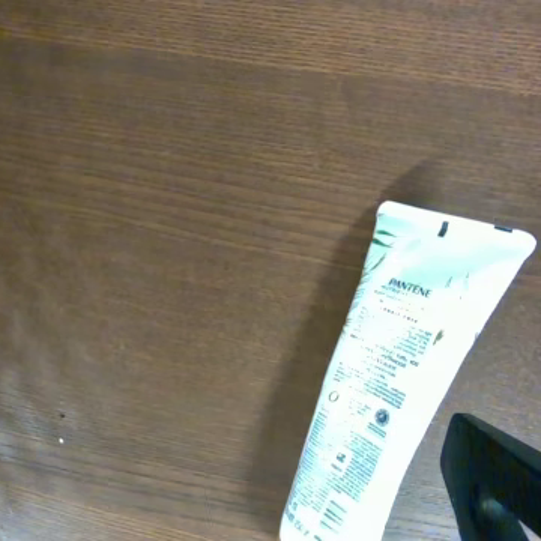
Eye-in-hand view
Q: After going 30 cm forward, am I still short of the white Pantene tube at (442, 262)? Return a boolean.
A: False
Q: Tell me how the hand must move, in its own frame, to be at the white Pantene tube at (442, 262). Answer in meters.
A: Right by 0.113 m, down by 0.026 m and forward by 0.139 m
